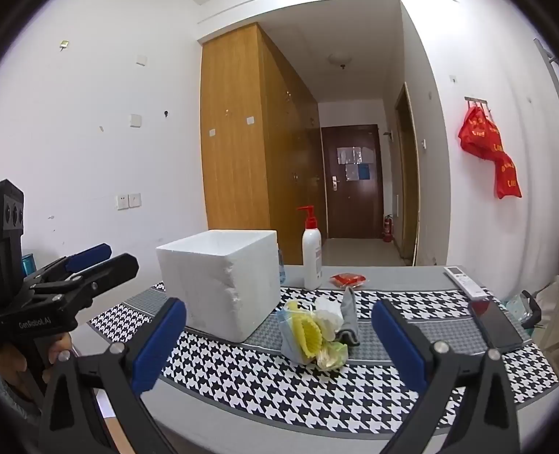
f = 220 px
distance from camera to the spot at 168,103? Tell me briefly.
Depth: 135 cm.
Please report the distance between the lens and the spot at 367,77. Answer in a sentence.
Its depth is about 251 cm.
What's the depth to the spot at 310,55? Tell me briefly.
Close to 204 cm.
Which is nearer to the camera, would you say: the spot at 305,162 or the spot at 278,301? Answer in a sentence.
The spot at 278,301 is nearer.
Does the camera see the spot at 243,370 from a shorter distance than the spot at 378,56?
Yep.
How far is the spot at 278,301 to the spot at 305,162? Tell me briefly.
Just about 247 cm.
